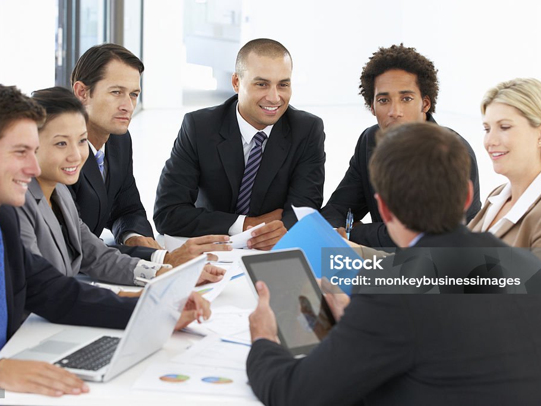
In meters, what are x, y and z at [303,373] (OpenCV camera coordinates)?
(0.07, 0.35, 1.46)

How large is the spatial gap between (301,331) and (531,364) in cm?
57

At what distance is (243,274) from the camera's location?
8.35 ft

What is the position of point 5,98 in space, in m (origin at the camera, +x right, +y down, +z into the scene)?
(-0.68, -0.27, 1.81)

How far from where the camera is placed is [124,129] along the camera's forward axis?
10.9ft

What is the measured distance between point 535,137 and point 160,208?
1.85m

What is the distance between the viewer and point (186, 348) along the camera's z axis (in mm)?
1842

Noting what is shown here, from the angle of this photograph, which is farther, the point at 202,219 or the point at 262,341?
the point at 202,219

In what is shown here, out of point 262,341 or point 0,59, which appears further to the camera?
point 0,59

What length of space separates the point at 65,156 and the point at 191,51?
14.2 meters

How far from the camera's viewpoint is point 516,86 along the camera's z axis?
2.48m

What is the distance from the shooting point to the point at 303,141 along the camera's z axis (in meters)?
3.70

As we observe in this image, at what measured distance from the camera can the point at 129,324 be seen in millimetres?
1543

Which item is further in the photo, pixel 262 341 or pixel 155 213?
pixel 155 213

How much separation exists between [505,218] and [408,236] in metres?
1.04

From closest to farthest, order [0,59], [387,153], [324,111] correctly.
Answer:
[387,153], [0,59], [324,111]

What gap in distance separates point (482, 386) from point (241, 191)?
238 cm

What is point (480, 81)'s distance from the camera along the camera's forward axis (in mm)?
13550

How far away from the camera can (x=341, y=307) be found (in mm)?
1816

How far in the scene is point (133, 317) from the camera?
1.55 meters

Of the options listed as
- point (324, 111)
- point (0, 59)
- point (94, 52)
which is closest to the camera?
point (94, 52)

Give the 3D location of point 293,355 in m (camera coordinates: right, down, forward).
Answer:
(0.05, 0.37, 1.70)

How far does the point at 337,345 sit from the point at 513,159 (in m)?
1.31
